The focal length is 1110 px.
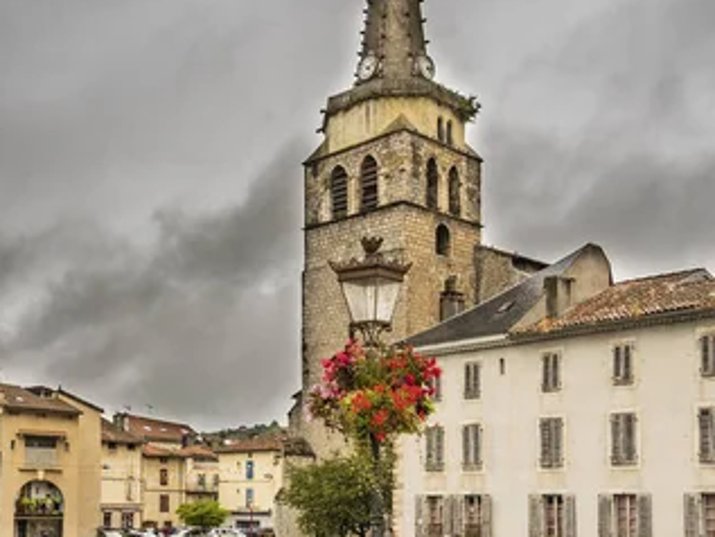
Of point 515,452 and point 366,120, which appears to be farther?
point 366,120

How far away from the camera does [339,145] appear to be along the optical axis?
58.4 m

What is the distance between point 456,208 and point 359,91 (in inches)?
314

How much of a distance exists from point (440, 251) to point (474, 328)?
1616cm

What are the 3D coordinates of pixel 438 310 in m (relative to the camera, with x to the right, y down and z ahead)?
(3.89, 2.01, 52.97)

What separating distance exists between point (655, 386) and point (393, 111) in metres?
27.2

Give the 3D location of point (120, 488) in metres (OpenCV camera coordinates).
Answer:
(-15.46, 14.36, 71.52)

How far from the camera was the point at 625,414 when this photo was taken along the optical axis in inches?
1318

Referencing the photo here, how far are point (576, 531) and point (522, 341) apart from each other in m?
6.39

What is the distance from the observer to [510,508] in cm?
3622

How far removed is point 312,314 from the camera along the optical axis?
55651 millimetres

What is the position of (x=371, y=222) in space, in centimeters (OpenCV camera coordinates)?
(67, -230, 5524)

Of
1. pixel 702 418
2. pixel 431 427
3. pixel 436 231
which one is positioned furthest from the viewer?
pixel 436 231

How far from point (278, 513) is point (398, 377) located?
44.3m

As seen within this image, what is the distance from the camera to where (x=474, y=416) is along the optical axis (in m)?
37.6

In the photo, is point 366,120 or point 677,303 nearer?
point 677,303

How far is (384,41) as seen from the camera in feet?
191

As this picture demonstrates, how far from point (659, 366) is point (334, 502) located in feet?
53.0

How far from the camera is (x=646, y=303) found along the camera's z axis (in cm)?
3460

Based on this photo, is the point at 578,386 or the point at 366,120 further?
the point at 366,120

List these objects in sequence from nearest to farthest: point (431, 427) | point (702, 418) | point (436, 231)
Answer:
point (702, 418)
point (431, 427)
point (436, 231)

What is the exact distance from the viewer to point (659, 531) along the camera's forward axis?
32.2 meters

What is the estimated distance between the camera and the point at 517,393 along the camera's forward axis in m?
36.5
